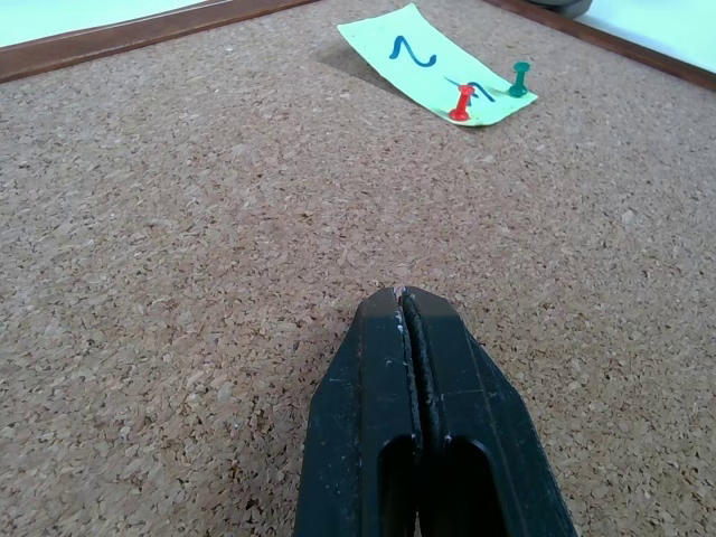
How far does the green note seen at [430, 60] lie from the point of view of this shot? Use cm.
The depth is 19 cm.
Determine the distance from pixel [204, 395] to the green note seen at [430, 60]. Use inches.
About 7 in apart.
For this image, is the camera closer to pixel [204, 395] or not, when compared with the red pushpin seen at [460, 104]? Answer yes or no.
Yes
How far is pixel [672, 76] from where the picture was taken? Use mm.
The depth is 218 mm.
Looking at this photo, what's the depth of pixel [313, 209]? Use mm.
128 mm from the camera.
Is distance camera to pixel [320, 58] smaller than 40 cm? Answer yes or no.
Yes
